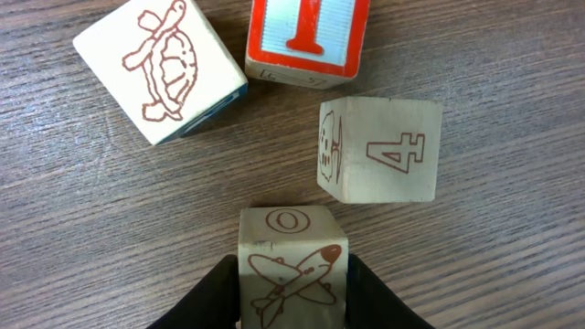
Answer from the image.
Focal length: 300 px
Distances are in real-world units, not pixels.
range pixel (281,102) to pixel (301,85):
10 mm
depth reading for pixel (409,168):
86 mm
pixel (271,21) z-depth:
74 mm
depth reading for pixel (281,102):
107 mm
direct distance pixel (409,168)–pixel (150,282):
99 mm
